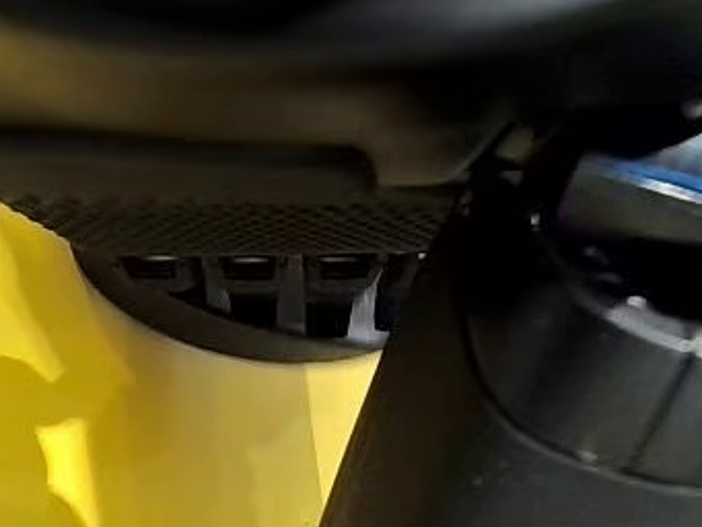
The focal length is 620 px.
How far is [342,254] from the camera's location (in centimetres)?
9.4

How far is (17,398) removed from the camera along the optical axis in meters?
0.12

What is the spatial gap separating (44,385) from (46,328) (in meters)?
0.01

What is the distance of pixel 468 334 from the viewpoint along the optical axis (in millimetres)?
55

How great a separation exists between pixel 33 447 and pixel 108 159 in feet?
0.27

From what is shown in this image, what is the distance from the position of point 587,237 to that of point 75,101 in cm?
4.2

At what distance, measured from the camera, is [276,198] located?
63 millimetres

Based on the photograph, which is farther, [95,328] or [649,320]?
[95,328]

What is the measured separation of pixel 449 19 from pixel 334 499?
50 mm

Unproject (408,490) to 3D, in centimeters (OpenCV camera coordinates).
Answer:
(0.6, 2.2, 5.8)

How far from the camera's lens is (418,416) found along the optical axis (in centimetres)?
5.8

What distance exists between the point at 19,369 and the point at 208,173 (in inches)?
3.34

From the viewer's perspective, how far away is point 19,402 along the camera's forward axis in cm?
11.5

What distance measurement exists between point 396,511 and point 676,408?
26mm

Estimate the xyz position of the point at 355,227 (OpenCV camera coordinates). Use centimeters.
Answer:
(0.0, -0.4, 7.7)

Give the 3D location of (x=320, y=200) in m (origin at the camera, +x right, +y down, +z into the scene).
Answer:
(-0.003, -0.006, 0.064)

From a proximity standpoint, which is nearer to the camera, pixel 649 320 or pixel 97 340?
pixel 649 320

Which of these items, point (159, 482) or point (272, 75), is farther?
point (159, 482)

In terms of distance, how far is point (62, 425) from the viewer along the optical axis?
4.70 inches

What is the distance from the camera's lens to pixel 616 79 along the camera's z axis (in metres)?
0.05

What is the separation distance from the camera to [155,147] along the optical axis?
0.181ft
